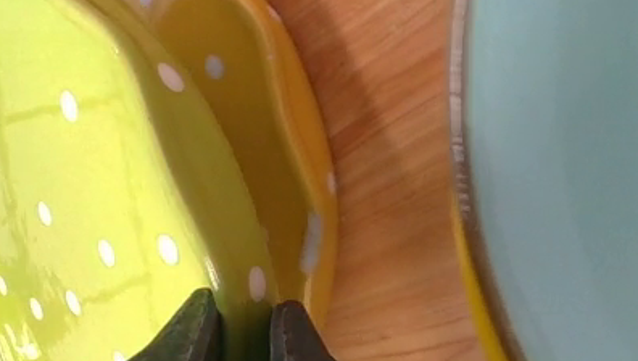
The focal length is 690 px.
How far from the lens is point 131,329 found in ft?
0.65

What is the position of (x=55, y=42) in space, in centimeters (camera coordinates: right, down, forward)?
(-7.0, -3.7, 18.2)

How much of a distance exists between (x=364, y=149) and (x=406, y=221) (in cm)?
2.3

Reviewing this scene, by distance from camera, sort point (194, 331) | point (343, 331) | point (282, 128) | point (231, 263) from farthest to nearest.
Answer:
1. point (343, 331)
2. point (282, 128)
3. point (231, 263)
4. point (194, 331)

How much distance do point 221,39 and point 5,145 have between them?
0.267 ft

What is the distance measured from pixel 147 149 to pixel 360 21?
7.6cm

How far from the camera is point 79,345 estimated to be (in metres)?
0.22

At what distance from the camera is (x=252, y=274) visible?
13.8 cm

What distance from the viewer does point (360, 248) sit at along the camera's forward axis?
20.6 centimetres

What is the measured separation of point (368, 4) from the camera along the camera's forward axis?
0.607ft

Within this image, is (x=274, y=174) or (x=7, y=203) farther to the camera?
(x=7, y=203)

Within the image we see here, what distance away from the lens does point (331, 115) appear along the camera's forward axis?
0.661 ft

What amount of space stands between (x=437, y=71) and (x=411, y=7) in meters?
0.02

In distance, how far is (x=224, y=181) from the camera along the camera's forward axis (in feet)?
0.47

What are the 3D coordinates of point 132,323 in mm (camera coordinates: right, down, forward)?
(-55, 42, 197)

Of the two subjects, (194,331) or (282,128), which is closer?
(194,331)

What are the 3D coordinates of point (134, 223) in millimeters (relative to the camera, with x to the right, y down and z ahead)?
(-50, 12, 184)

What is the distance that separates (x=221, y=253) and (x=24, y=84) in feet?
0.33

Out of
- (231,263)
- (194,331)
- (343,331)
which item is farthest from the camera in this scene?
(343,331)

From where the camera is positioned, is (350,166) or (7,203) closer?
(350,166)

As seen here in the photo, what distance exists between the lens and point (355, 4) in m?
0.19

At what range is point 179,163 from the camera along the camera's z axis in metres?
0.14

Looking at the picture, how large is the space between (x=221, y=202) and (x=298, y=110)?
0.187 feet
